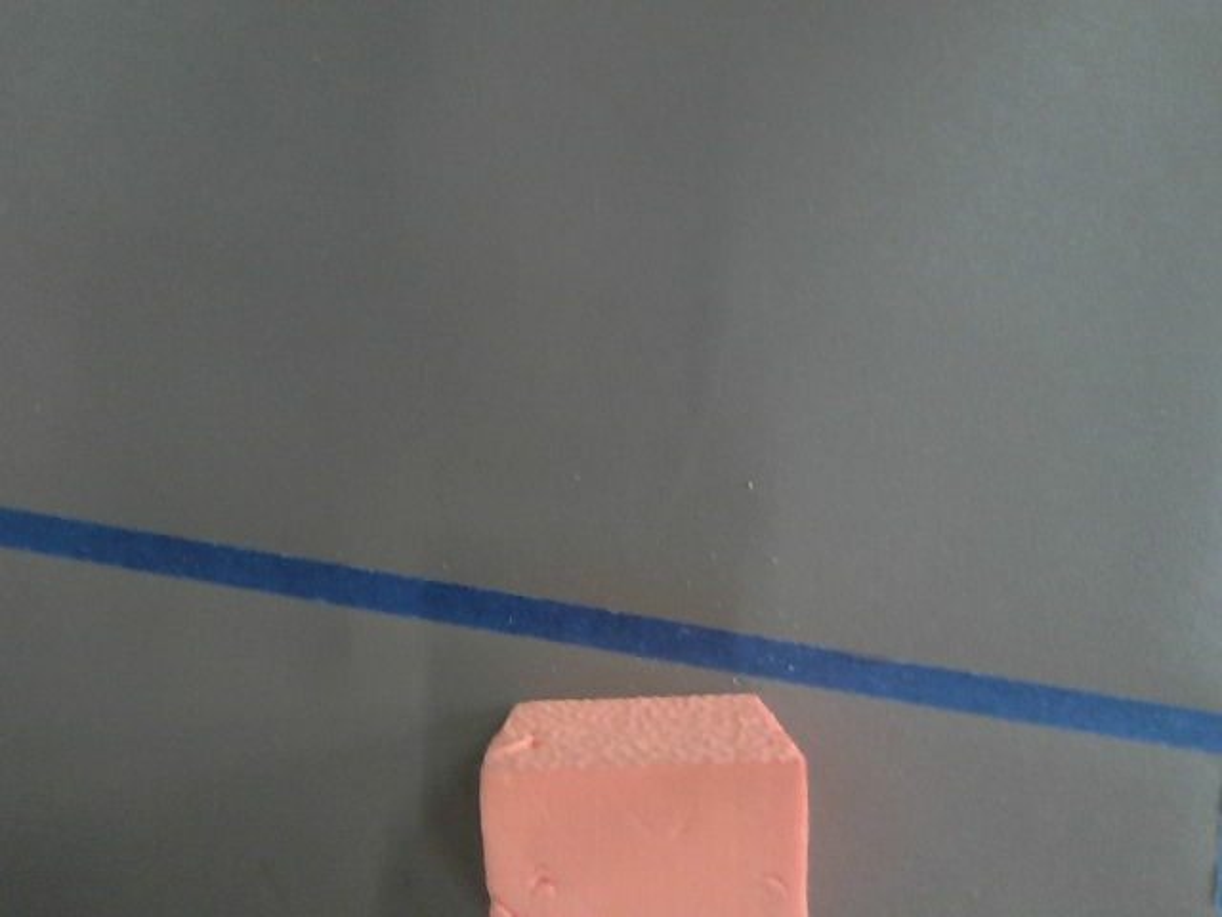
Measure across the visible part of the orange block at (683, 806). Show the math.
Real size ≈ 5.8 cm
Endpoints: (482, 806), (806, 806)
Size in the image = 806 − 482 = 324 px
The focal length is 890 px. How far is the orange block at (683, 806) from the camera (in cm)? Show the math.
Depth = focal length × real size / size in the image = 890 × 5.8 / 324 = 15.9 cm
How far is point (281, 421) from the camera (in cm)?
22.5
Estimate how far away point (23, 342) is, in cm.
22.9
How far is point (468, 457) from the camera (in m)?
0.223
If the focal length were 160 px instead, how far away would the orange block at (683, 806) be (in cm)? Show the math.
Depth = focal length × real size / size in the image = 160 × 5.8 / 324 = 2.9 cm
